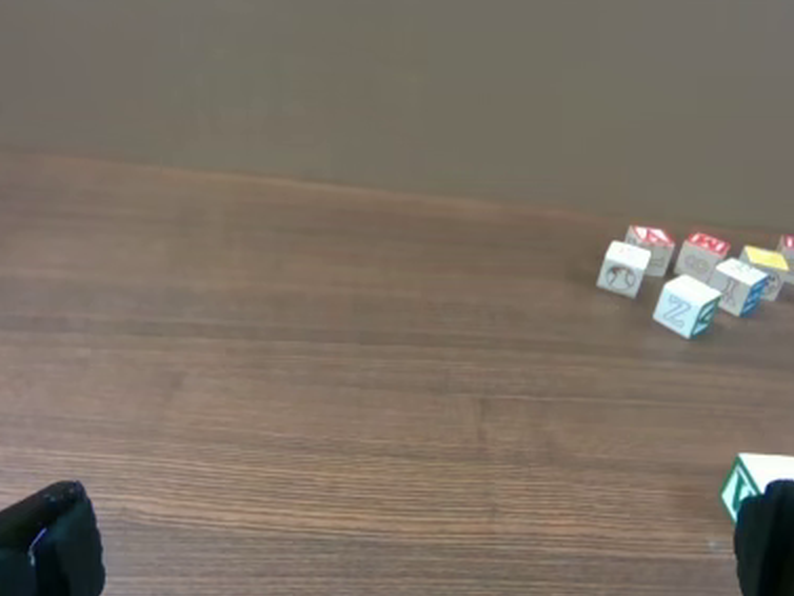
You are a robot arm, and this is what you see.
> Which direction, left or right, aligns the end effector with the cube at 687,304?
right
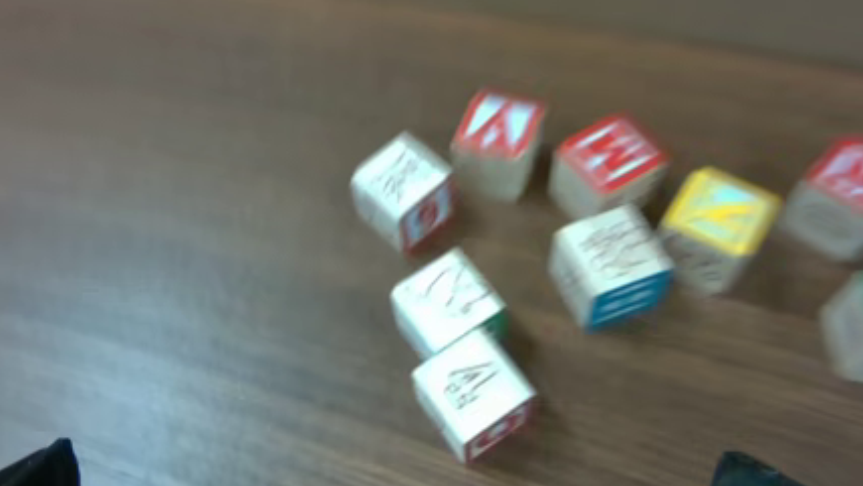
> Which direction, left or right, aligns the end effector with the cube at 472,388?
right
